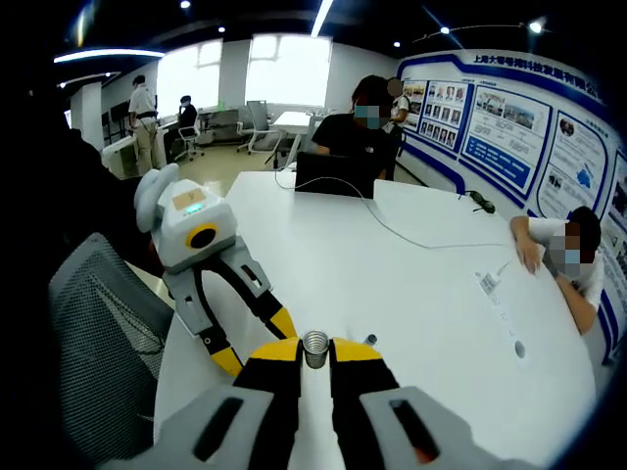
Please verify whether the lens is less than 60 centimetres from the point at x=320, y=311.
Yes
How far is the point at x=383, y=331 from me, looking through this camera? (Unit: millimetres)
258 millimetres
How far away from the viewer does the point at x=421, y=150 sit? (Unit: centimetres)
291.8 centimetres
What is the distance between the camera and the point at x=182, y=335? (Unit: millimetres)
210 millimetres
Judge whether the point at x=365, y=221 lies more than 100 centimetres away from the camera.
No
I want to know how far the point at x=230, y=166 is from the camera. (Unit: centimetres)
279.4 centimetres
